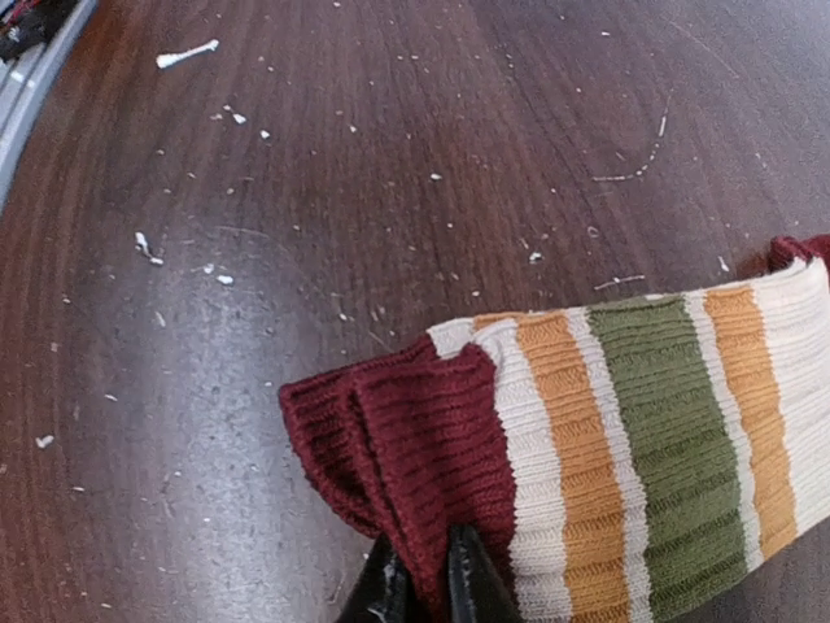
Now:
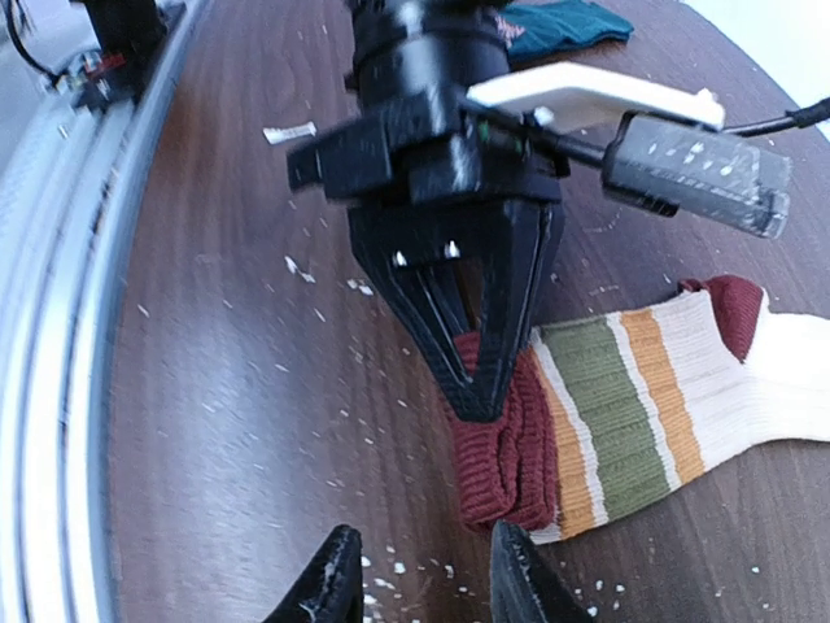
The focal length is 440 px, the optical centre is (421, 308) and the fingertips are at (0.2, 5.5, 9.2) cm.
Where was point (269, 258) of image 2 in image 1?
[118, 233]
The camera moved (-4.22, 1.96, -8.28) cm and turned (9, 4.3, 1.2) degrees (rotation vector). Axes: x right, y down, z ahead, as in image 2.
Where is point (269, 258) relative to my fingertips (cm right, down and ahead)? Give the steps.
In image 1: (118, 233)
Lens distortion: too large to triangulate
Depth: about 20.4 cm
Right of the camera: about -7.4 cm
Down from the camera: about -2.4 cm
From the fingertips = (right, down, depth) - fingertips = (-7.4, -2.4, 20.4) - (0.2, 5.5, 9.2) = (-7.6, -7.9, 11.2) cm
Would closing now pinch that exact spot? no
